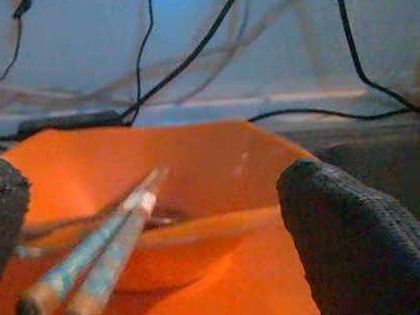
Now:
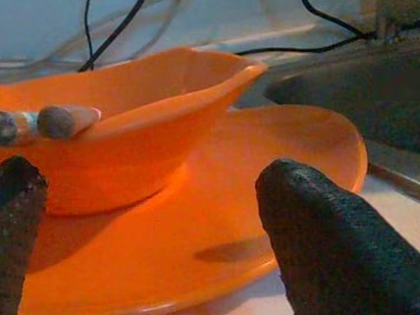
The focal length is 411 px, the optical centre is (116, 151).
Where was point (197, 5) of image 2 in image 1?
[249, 59]
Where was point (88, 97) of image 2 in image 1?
[141, 152]
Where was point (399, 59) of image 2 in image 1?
out of view
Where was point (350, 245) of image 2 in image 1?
on the gripper
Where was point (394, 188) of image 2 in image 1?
out of view
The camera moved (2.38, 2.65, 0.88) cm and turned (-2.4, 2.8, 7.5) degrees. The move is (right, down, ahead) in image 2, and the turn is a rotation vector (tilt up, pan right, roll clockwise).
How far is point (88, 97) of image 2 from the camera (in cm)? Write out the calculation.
Same point in image 1: (141, 152)
Lens distortion: small
Without the rotation = (141, 152) rotated by (2.4, -2.8, -7.5) degrees = (120, 133)
Parallax in y = 133 - 97 = 36 px
Pixels from centre = 133 - 151 = -18 px
Depth = (focal length · move down - pixels from centre · move ahead) / parallax = (411 · 2.65 - (-18) · 0.88) / 36 = (1089.15 - (-15.84)) / 36 = 1104.99 / 36 = 30.7 cm
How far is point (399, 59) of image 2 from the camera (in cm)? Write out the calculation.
Same point in image 1: out of view, so can't triangulate
Estimated depth ≈ 47.2 cm
